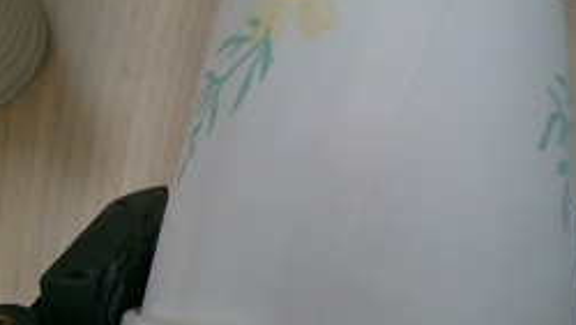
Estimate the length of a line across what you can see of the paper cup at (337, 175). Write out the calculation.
Physical size ≈ 5.7 cm
Edge pixels: (180, 175), (574, 175)
Size in the image = 574 − 180 = 394 px
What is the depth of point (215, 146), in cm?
7.2
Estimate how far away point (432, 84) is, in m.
0.064
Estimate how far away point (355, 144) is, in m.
0.063
